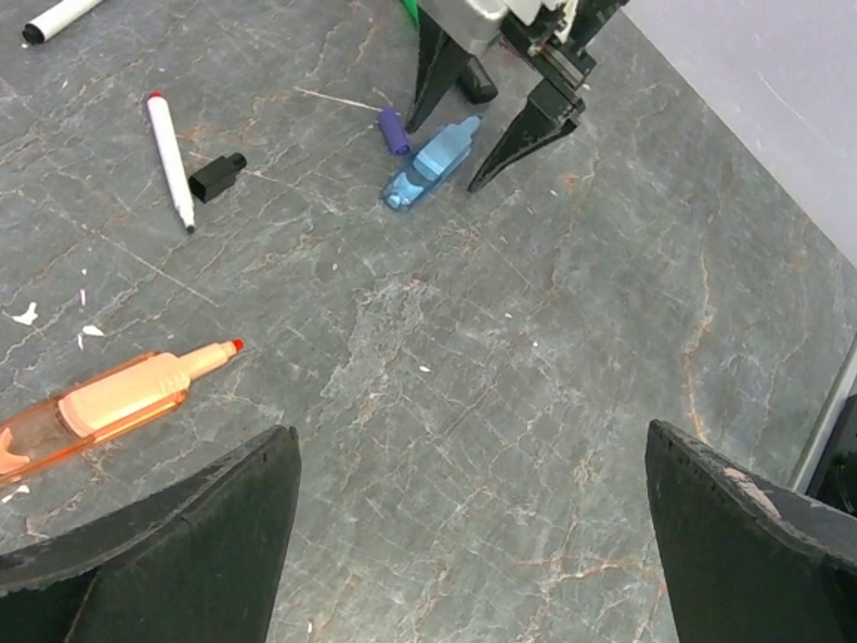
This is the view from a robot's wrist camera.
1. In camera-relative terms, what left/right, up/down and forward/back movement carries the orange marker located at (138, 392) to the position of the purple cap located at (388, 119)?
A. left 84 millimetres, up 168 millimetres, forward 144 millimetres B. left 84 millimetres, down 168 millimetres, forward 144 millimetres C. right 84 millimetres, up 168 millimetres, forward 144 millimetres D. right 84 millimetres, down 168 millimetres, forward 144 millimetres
C
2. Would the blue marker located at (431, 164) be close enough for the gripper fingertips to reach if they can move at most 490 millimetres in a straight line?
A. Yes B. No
A
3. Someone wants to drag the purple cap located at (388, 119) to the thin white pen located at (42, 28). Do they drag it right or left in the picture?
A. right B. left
B
